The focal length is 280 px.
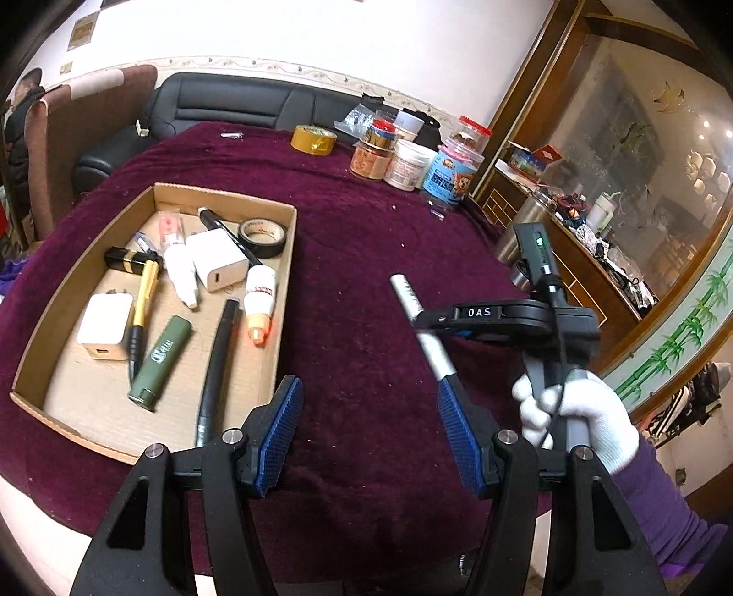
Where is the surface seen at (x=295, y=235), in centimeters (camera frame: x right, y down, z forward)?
(-9.5, -9.6, 35.0)

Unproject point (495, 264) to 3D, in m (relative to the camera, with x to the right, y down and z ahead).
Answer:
(0.261, -0.092, 0.530)

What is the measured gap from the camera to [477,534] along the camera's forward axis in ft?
0.549

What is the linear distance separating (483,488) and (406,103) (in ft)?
6.573

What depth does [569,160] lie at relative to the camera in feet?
3.690

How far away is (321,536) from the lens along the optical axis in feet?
0.458

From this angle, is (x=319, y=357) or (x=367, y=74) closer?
(x=319, y=357)

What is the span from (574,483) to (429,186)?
649mm

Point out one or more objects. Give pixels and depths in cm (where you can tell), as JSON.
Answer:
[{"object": "deep plum cloth", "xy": [367, 239], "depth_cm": 40.7}, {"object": "black sofa", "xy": [238, 106], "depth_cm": 111.2}, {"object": "white marker", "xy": [435, 354]}, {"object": "tray", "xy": [280, 294], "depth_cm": 23.6}]

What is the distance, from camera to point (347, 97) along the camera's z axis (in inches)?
51.43

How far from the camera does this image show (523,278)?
492 mm

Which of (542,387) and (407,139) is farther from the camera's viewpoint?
(407,139)

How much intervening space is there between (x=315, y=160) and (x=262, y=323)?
0.495 meters

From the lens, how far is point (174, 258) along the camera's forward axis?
0.216 m

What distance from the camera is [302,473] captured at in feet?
0.552

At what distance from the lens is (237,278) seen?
0.254m

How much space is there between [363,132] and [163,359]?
1.490m
